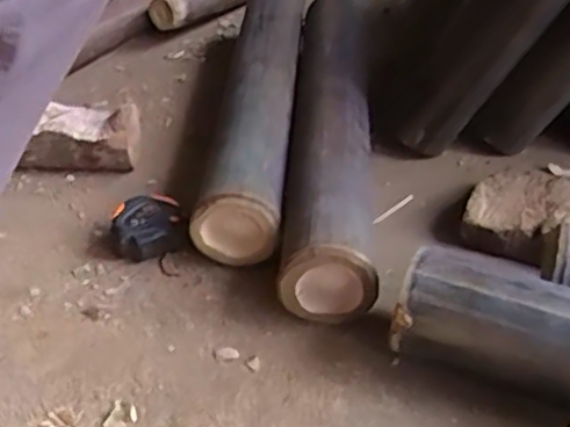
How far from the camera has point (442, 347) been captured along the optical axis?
489 millimetres

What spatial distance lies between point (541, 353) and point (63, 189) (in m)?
0.482

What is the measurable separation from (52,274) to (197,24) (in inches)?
20.39

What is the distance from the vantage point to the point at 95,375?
0.534 metres

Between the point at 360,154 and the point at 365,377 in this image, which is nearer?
the point at 365,377

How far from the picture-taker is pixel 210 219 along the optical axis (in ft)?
1.958

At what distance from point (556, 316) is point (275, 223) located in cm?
23.6

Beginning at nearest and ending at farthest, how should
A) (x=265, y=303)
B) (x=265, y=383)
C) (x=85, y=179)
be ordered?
(x=265, y=383) → (x=265, y=303) → (x=85, y=179)

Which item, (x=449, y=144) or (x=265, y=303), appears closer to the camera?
(x=265, y=303)

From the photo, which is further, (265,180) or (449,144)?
(449,144)

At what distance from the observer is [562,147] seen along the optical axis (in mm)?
768

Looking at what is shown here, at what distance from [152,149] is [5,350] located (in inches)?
12.19

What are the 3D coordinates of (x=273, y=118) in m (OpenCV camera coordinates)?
(-0.012, -0.093, 0.707)

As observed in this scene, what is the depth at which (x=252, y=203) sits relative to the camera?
23.06 inches

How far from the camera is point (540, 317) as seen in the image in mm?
461

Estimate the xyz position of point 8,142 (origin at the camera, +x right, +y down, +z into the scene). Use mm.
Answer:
(-199, -51, 513)

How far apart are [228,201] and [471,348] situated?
0.224 metres

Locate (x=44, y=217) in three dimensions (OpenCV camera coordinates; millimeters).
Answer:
(-233, 4, 690)

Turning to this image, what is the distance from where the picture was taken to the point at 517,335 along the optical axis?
46.4 centimetres

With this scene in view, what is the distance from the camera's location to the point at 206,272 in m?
0.623

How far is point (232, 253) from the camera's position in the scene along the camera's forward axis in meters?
0.619

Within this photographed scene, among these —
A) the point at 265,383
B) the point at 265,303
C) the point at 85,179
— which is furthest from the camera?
the point at 85,179

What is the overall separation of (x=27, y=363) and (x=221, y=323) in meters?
0.152
